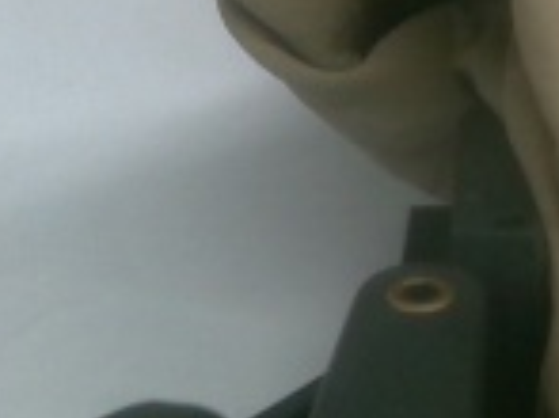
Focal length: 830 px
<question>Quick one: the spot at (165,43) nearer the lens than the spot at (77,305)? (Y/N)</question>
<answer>N.</answer>
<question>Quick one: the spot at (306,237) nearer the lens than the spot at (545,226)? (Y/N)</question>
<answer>N.</answer>
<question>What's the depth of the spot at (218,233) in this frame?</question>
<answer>About 14.7 centimetres from the camera.</answer>
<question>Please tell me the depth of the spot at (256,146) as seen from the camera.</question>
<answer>I'd say 15.5 centimetres.</answer>
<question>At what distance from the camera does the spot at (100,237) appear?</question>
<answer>About 14.2 centimetres from the camera.</answer>
